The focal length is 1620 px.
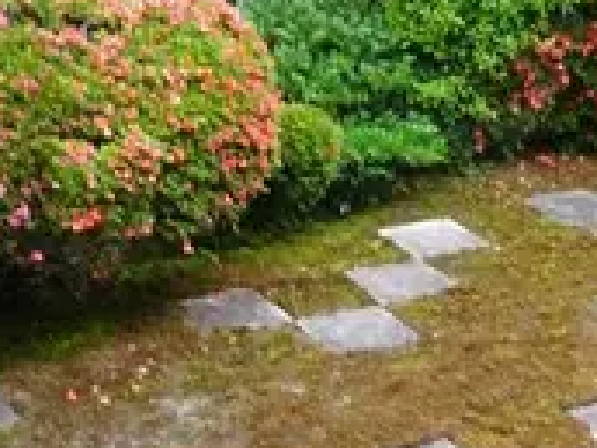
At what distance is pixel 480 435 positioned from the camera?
4519 mm

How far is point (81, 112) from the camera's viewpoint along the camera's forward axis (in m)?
4.98

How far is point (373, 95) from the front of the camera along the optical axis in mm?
6980

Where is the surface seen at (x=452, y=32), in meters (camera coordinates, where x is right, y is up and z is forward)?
(0.68, 0.84, 7.06)

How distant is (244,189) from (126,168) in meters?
0.56

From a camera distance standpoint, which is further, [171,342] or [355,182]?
[355,182]

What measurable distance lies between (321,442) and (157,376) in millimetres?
666

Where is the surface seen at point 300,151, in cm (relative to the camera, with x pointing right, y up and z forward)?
(1, 27, 610)

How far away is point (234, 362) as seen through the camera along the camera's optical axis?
198 inches

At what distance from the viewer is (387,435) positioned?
4.54 metres

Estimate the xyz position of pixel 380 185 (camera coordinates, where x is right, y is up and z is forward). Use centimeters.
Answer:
(34, 16, 664)

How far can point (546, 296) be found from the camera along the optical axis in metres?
5.62

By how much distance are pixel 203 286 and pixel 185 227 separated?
1.49 feet

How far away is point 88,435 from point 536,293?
182 centimetres

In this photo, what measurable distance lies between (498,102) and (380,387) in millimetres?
2562

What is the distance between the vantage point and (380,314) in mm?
5467

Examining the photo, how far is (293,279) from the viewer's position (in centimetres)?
577

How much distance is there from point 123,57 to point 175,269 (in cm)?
97

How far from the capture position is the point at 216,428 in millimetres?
4582
